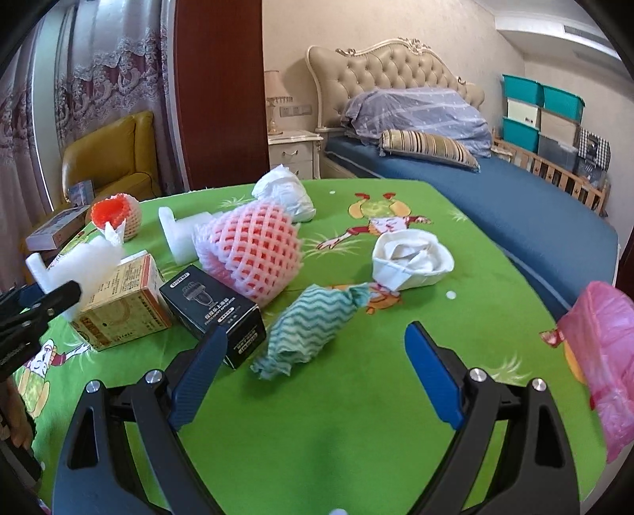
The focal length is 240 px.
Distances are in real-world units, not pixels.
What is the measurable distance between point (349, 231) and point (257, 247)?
0.165 m

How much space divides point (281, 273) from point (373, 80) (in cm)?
208.9

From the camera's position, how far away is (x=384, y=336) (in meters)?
0.182

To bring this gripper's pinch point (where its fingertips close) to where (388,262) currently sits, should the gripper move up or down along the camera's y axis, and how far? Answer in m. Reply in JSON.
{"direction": "up", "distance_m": 0.036}

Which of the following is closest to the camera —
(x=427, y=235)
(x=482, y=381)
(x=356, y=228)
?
(x=482, y=381)

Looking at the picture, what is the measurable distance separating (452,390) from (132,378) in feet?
0.722

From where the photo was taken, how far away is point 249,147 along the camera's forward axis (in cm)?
68.8

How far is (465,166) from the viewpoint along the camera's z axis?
1057 millimetres

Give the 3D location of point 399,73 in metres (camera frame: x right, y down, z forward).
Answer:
(0.722, -1.626, 1.562)

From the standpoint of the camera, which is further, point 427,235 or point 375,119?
point 375,119

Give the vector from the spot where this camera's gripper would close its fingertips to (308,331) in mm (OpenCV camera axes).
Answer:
(-6, 9, 25)

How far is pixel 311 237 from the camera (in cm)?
30.0

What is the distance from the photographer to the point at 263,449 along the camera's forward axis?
115mm

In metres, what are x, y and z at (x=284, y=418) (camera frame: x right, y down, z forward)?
(-0.020, 0.101, 0.133)

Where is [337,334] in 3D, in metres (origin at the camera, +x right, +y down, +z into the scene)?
(0.017, 0.058, 0.187)

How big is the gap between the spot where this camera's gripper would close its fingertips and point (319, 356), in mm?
54

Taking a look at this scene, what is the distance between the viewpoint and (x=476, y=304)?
20.1 centimetres

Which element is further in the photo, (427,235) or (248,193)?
(248,193)

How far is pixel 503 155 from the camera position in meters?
2.177

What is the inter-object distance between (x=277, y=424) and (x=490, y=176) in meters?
1.462

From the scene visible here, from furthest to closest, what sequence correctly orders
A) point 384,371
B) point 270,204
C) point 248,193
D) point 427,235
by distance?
point 248,193
point 427,235
point 270,204
point 384,371

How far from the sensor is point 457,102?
4.613 ft

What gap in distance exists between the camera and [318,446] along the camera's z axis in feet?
0.385

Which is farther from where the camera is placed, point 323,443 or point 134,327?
point 134,327

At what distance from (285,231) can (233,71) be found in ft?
2.194

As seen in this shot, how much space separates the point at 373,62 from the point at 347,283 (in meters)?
2.115

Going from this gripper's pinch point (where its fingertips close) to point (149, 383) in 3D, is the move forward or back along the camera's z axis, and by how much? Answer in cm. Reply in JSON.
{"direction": "back", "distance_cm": 6.8}
